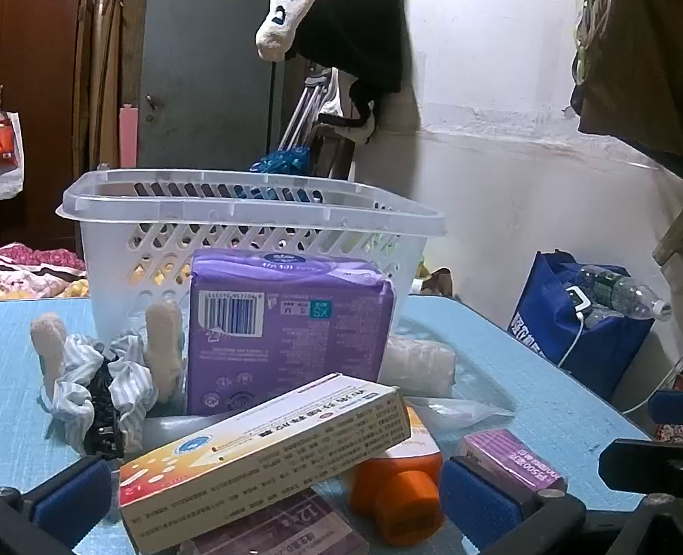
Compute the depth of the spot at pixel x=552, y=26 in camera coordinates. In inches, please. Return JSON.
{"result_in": 37.8}
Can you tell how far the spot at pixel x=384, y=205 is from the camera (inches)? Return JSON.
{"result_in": 19.4}
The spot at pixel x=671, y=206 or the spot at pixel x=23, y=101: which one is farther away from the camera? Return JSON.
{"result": "spot at pixel x=23, y=101"}
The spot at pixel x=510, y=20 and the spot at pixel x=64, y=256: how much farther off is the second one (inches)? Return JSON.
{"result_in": 6.9}
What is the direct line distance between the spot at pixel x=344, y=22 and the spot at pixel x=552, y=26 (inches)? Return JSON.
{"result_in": 25.9}
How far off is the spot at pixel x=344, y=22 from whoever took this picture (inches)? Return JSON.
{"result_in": 55.0}
